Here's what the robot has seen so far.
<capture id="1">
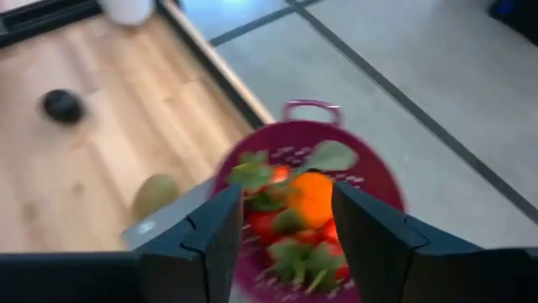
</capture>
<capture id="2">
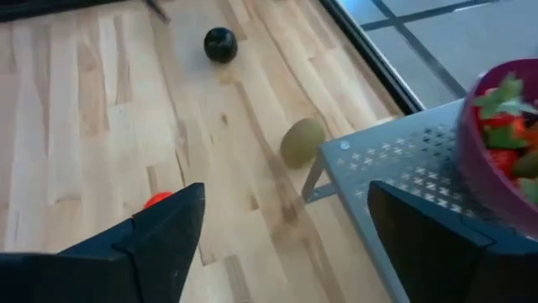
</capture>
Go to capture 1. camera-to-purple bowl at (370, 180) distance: 23.7 cm.
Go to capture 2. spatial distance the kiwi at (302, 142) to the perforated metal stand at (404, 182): 14.9 cm.
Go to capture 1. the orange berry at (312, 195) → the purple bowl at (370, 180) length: 6.1 cm.
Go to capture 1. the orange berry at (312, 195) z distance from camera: 21.0 cm.
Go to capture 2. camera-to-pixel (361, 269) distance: 32.7 cm.
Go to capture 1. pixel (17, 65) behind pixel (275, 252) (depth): 30.0 cm.
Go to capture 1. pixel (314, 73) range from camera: 167.3 cm.
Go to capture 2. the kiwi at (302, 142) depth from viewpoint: 36.3 cm.
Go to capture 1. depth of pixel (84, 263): 3.5 cm.
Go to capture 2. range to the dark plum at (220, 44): 45.5 cm.
